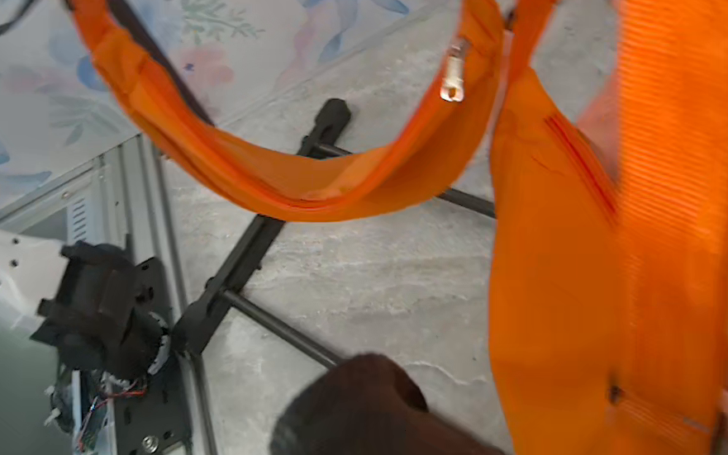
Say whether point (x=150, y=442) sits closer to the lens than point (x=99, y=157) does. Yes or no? Yes.
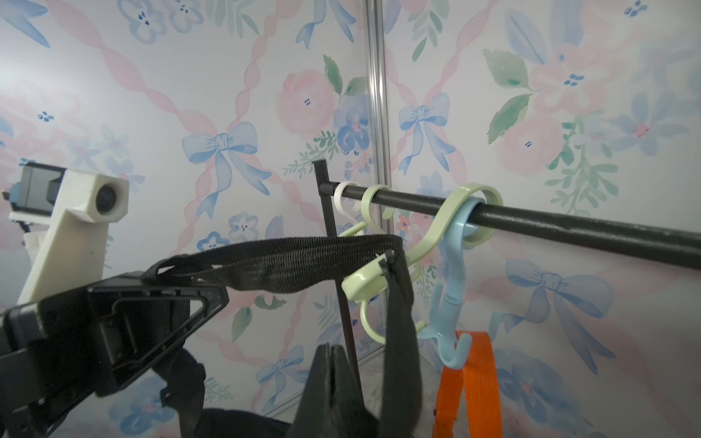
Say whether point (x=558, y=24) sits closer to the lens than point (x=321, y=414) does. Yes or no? No.
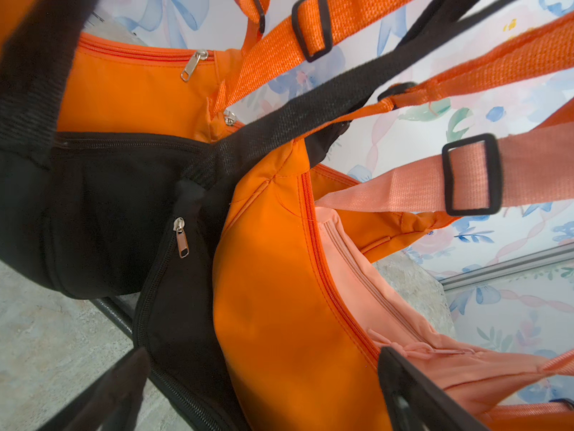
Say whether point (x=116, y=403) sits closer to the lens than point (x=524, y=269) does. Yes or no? Yes.
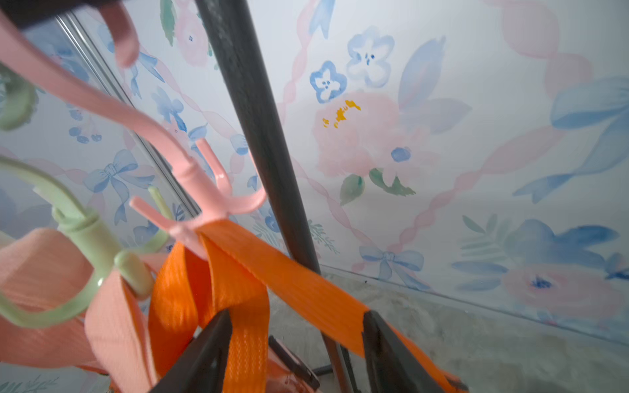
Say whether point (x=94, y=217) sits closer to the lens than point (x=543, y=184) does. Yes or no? Yes.
